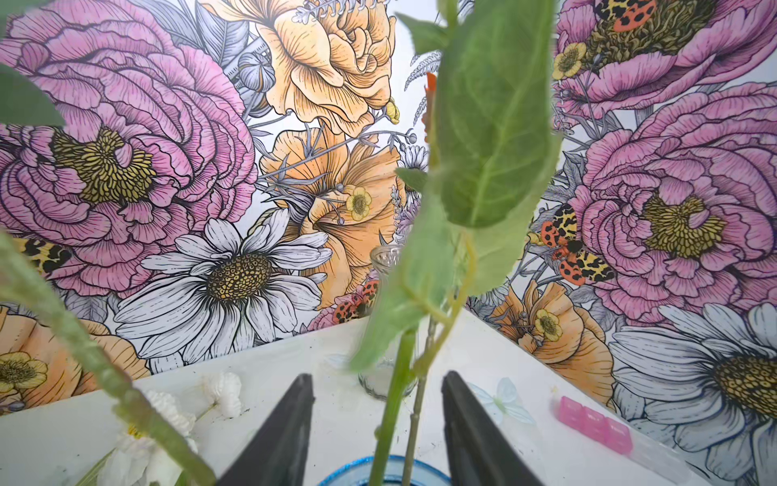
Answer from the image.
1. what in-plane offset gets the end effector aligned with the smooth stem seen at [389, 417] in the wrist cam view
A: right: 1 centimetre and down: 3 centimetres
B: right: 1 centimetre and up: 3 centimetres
A: right: 1 centimetre and down: 3 centimetres
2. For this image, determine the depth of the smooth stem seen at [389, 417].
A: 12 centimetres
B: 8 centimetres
A: 12 centimetres
